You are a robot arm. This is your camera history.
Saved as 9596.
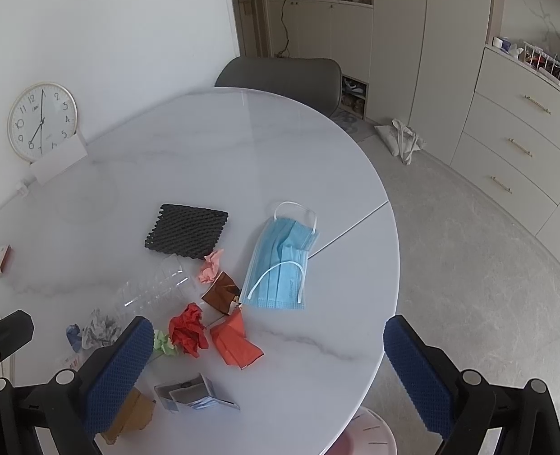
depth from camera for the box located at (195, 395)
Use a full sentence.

The distance from the camera to the box located at (195, 395) is 0.261m.

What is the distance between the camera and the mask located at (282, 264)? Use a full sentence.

From where the picture was taken, the mask located at (282, 264) is about 0.380m away.

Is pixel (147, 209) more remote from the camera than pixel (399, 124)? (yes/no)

No.

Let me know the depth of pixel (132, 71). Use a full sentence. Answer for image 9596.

The z-distance from the camera to pixel (132, 71) is 0.714m.

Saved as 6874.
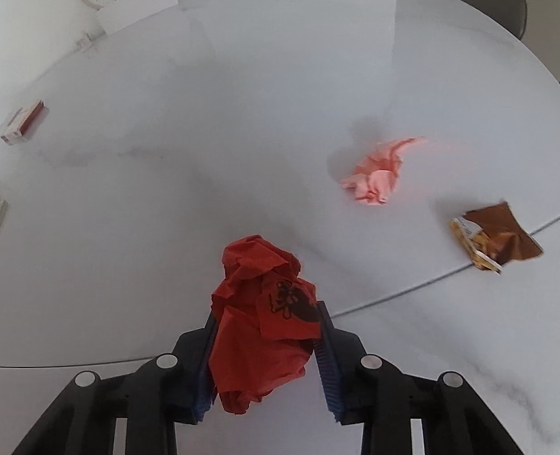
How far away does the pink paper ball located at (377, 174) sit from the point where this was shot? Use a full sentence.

The z-distance from the camera to the pink paper ball located at (377, 174) is 0.162m.

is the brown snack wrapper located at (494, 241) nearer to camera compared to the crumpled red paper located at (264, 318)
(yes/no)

No.

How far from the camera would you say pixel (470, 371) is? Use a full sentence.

In camera coordinates, pixel (470, 371) has a depth of 0.121m.

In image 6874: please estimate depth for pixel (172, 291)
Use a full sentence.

In camera coordinates, pixel (172, 291) has a depth of 0.169m.

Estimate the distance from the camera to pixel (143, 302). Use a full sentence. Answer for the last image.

Pixel (143, 302) is at a depth of 0.168m.

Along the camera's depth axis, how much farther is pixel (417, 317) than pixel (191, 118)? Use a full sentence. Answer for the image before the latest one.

The extra depth of pixel (417, 317) over pixel (191, 118) is 0.331m.

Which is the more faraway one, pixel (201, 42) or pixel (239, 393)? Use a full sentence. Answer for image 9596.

Of pixel (201, 42) and pixel (239, 393), the more remote from the camera is pixel (201, 42).

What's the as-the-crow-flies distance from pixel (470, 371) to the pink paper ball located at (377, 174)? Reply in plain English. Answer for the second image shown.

Straight-line distance, pixel (470, 371) to the pink paper ball located at (377, 174): 0.136m.

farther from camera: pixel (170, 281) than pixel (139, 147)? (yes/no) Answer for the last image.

No.

